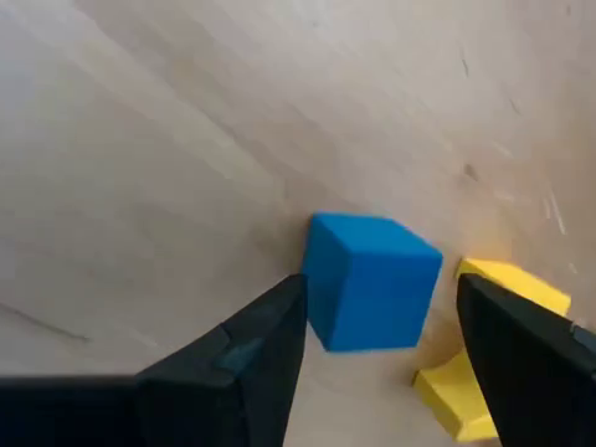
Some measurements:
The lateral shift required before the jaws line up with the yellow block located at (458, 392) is 3.2 centimetres to the right.
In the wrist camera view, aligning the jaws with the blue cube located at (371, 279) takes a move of 0.5 centimetres to the left and 0.6 centimetres up.
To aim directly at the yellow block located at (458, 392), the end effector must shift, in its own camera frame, down.
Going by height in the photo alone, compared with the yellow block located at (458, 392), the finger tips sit higher.
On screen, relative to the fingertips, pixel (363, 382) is lower.
